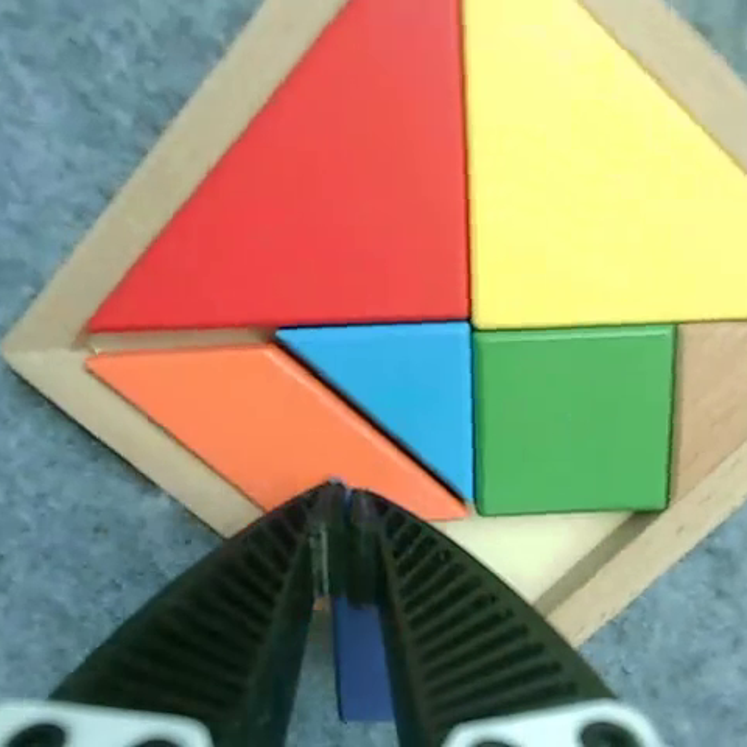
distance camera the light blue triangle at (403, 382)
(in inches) 4.9 in
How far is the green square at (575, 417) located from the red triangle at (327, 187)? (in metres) 0.059 m
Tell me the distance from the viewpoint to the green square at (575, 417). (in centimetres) 12.5 cm
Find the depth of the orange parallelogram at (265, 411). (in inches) 5.0 in
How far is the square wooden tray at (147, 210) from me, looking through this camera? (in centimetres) 11.9 cm
